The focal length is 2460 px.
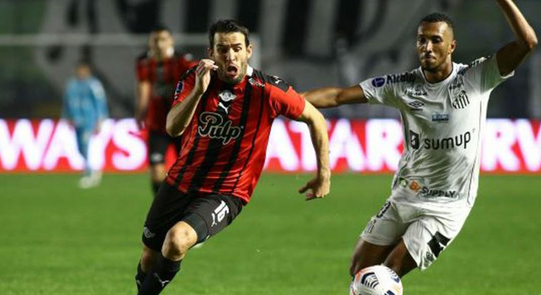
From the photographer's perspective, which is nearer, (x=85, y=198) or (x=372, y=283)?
(x=372, y=283)

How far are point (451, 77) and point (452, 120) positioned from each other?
33 centimetres

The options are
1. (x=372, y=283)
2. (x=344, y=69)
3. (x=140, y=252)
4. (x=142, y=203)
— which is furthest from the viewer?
(x=344, y=69)

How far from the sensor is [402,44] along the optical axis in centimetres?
6295

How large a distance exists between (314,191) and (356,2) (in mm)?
49471

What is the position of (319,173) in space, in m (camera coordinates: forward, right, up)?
(15.67, 0.31, -0.16)

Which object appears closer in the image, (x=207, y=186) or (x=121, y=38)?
(x=207, y=186)

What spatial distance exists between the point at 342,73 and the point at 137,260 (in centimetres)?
3587

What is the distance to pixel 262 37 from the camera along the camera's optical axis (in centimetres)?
6432

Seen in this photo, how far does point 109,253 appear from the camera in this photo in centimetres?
2585

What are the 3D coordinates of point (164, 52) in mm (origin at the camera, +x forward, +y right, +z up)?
(26619, -1148, 1026)

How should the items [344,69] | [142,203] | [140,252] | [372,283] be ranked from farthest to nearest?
[344,69] → [142,203] → [140,252] → [372,283]

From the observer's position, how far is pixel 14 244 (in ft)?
89.6

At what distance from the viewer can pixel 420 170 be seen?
15.7m

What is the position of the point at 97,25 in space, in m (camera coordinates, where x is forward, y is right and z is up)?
(64.54, -4.53, 3.20)

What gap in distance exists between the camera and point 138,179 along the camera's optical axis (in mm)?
46922

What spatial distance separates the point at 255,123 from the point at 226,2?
49.2 meters

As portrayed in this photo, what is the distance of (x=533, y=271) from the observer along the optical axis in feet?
76.4

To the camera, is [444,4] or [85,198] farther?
[444,4]

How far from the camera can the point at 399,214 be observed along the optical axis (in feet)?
51.4

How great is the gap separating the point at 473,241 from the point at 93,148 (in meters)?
21.8

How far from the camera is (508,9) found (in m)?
14.6

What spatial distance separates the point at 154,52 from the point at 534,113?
3281 cm
